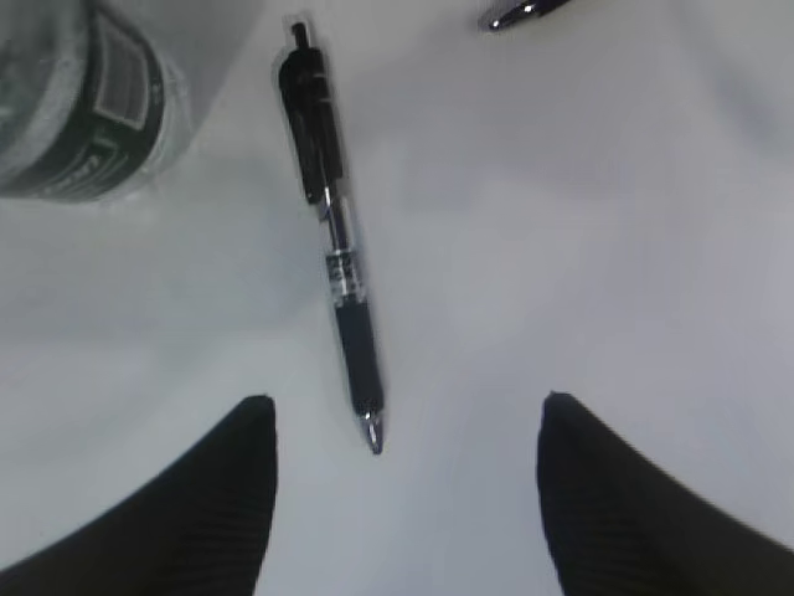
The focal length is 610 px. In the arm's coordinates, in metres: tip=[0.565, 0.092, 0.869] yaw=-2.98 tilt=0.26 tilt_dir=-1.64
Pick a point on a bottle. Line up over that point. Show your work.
Bottle: at (94, 114)
Spot straight below the gripper: (387, 335)
Error right in the picture: about -0.067 m
Error up in the picture: about 0.065 m
Picture right, in the arm's axes = (cos(yaw), sin(yaw)) = (cos(-2.98), sin(-2.98)) = (-0.987, -0.161)
Picture up, in the arm's axes = (-sin(yaw), cos(yaw)) = (0.161, -0.987)
Move = error right * picture right + error up * picture up = -0.067 * (-0.987, -0.161) + 0.065 * (0.161, -0.987) = (0.077, -0.053) m
Target = tip + move = (0.565, 0.092) + (0.077, -0.053) = (0.642, 0.039) m
Distance to move = sqrt(0.077^2 + (-0.053)^2) = 0.093 m
Lined up to begin with (within 0.02 m)? 0.093 >= 0.02, so no
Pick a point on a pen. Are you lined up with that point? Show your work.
Pen: at (304, 86)
Spot straight below the gripper: (387, 335)
Error right in the picture: about -0.028 m
Error up in the picture: about 0.084 m
Picture right, in the arm's axes = (cos(yaw), sin(yaw)) = (cos(-2.98), sin(-2.98)) = (-0.987, -0.161)
Picture up, in the arm's axes = (-sin(yaw), cos(yaw)) = (0.161, -0.987)
Move = error right * picture right + error up * picture up = -0.028 * (-0.987, -0.161) + 0.084 * (0.161, -0.987) = (0.041, -0.078) m
Target = tip + move = (0.565, 0.092) + (0.041, -0.078) = (0.606, 0.014) m
Distance to move = sqrt(0.041^2 + (-0.078)^2) = 0.088 m
Lined up (within 0.02 m)? 0.088 >= 0.02, so no
